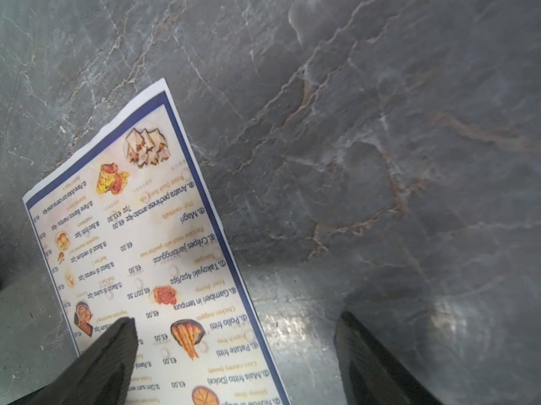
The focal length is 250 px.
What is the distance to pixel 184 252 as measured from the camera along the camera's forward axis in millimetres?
121

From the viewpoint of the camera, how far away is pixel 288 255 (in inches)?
4.19

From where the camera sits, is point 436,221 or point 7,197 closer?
point 436,221

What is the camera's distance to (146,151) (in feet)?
0.390

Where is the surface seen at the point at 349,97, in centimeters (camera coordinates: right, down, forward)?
(2.7, -3.5, 9.3)

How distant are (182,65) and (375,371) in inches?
5.13

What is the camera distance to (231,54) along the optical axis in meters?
0.101

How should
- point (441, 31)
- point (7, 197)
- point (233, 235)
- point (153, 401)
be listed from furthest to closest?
point (7, 197), point (153, 401), point (233, 235), point (441, 31)

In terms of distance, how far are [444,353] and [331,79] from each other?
9.7 centimetres

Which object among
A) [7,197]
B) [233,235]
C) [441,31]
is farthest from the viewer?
[7,197]

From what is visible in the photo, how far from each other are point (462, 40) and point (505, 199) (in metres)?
0.046

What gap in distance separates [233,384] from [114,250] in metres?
0.094

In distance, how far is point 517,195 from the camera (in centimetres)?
8.5

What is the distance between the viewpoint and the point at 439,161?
0.089m

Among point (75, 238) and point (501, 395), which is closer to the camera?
point (501, 395)

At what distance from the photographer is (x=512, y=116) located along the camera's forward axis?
8.3 cm

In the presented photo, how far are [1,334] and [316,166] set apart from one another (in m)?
0.299

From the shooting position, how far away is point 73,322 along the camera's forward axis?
155 mm

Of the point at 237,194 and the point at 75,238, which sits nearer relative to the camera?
the point at 237,194

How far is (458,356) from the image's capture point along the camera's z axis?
0.311 ft

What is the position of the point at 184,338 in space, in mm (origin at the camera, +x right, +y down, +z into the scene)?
(-46, 68, 127)

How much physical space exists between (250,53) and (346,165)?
0.187ft

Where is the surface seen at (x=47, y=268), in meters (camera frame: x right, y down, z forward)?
(-0.161, 0.045, 0.157)
